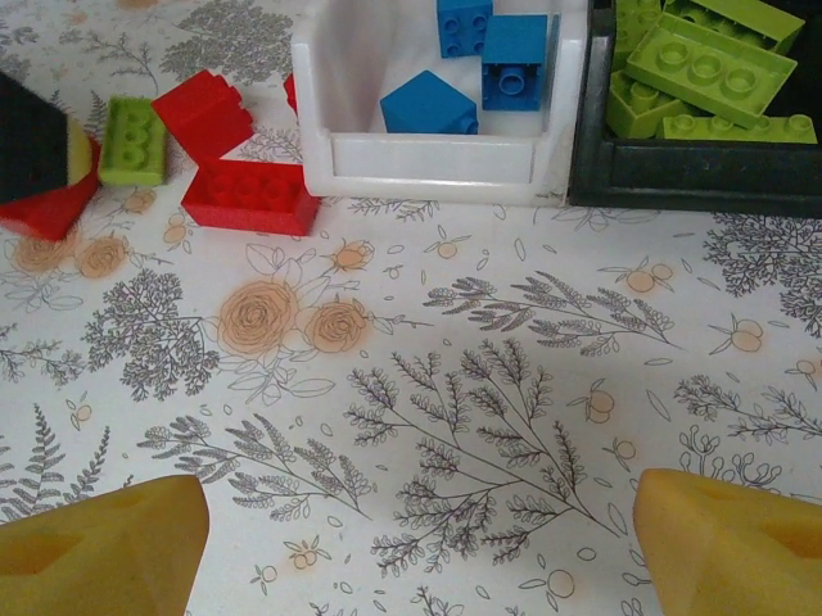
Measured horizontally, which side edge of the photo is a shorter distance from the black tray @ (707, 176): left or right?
right
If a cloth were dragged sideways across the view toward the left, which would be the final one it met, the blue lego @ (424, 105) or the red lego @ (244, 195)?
the red lego
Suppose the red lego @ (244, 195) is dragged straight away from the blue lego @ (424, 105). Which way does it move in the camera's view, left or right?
left
